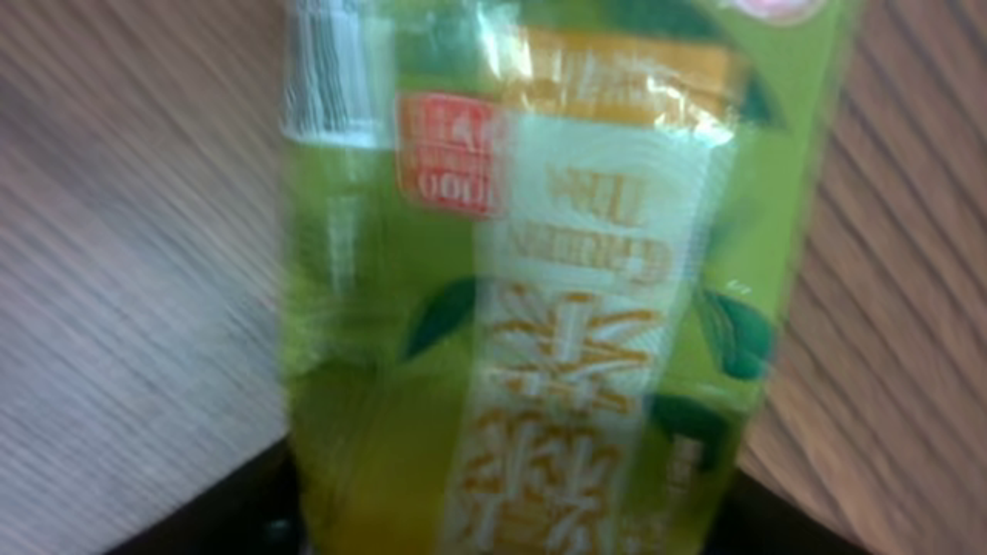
[request] To line the tool tip up with the green-yellow packet at 552,148, do you move up or down in the image?
[reply] Looks like up.
[request] State the lateral offset of the green-yellow packet at 552,148 with respect to the gripper tips.
[reply] Probably 0.9 cm right.
